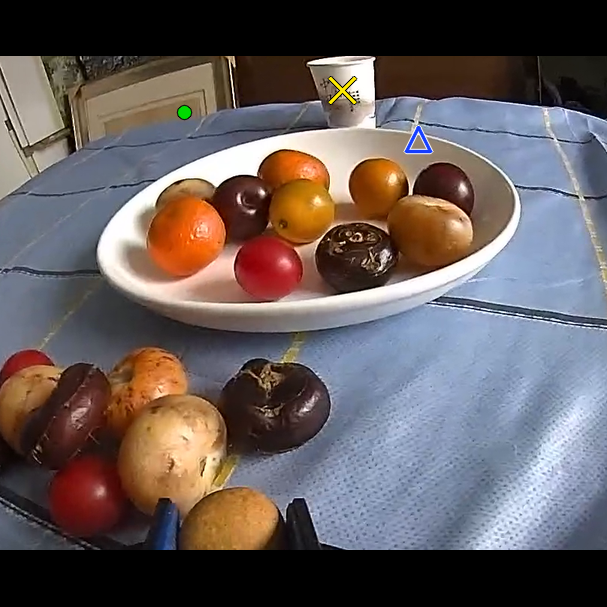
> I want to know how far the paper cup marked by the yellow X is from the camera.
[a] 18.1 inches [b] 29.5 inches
a
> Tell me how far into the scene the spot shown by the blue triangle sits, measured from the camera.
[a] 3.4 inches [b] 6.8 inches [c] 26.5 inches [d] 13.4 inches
d
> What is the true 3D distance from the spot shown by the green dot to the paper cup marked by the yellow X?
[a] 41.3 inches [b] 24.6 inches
a
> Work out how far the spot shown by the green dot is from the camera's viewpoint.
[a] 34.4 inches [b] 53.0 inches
b
